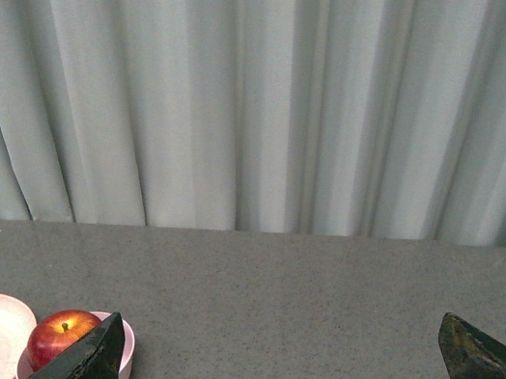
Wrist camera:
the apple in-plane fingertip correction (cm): left 18.3, down 19.7
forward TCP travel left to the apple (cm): 20.4
